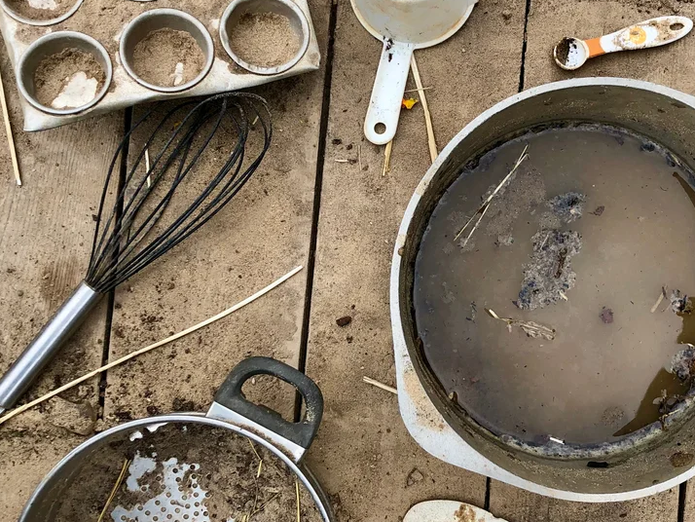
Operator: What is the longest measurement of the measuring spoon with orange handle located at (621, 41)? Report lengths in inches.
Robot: Roughly 4.1 inches at its longest.
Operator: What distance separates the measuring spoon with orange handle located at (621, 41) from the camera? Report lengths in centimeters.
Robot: 79.6 centimeters from the camera.
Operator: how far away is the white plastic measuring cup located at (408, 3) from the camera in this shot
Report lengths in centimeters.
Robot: It's 76.2 centimeters away.
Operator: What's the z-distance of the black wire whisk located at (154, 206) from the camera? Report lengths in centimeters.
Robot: The camera is 80.2 centimeters from the black wire whisk located at (154, 206).
